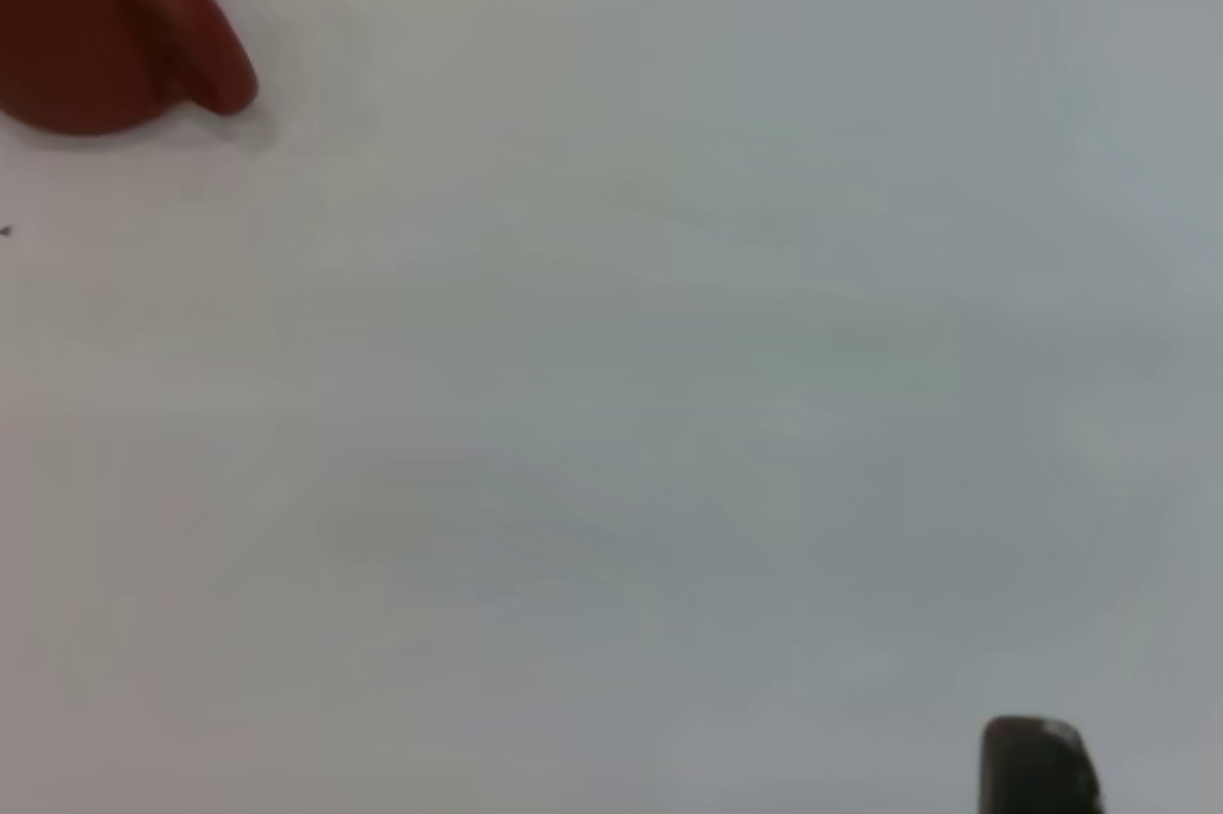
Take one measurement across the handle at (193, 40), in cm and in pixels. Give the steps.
True size ≈ 2.6 cm
Endpoints: (163, 57), (229, 22)
Size in the image = √((229 − 163)² + (57 − 22)²) = 75 px
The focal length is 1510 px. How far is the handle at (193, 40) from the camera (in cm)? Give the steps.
Distance = focal length × true size / size in the image = 1510 × 2.6 / 75 = 52.3 cm
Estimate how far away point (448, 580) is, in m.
0.492
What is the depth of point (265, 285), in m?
0.545
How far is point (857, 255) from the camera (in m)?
0.560
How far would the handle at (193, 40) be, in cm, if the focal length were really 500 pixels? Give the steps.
Distance = focal length × true size / size in the image = 500 × 2.6 / 75 = 17.3 cm
